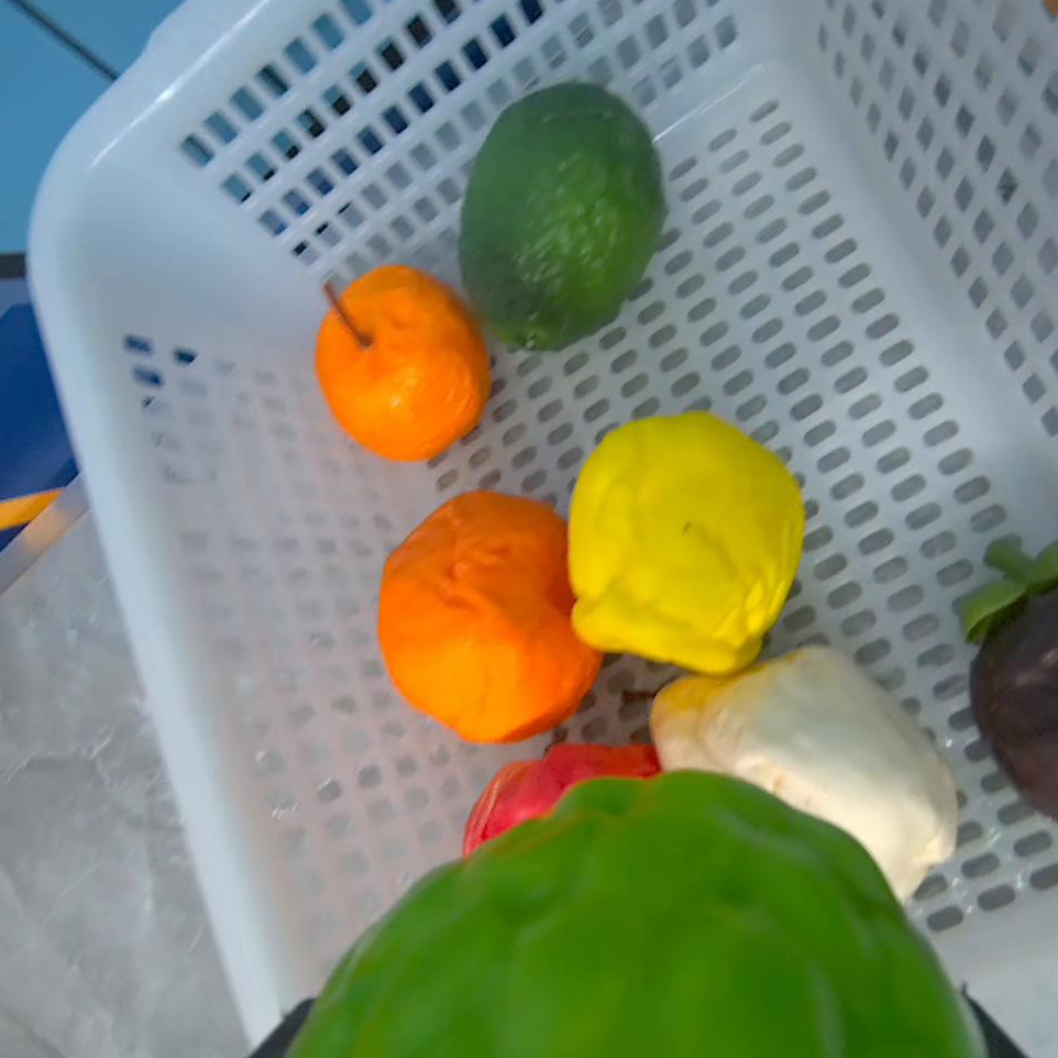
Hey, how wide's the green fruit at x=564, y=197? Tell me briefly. Looks like 59 mm.
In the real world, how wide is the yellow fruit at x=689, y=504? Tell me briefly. The yellow fruit at x=689, y=504: about 63 mm.
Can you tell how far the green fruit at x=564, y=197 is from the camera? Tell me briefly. 215 mm, roughly.
